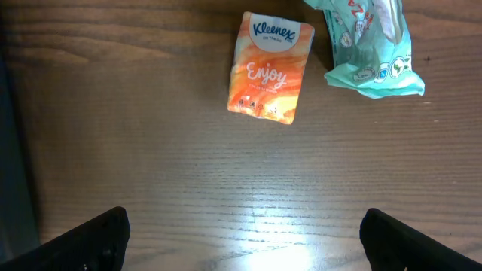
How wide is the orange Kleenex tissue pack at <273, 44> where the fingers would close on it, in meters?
0.050
